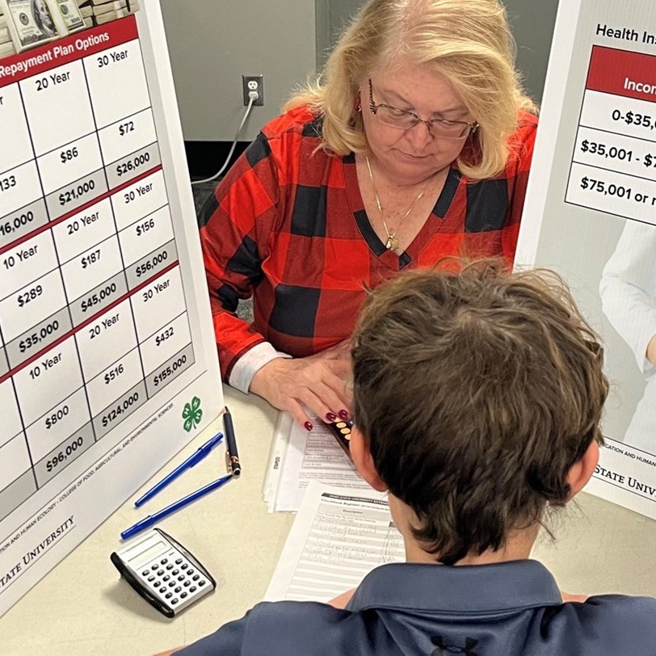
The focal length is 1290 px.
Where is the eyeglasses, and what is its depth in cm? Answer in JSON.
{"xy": [414, 119], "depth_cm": 156.9}
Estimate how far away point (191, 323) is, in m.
1.400
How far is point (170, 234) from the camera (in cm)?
134.0
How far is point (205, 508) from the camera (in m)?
1.330
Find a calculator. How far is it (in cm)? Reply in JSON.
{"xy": [162, 572], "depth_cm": 122.5}
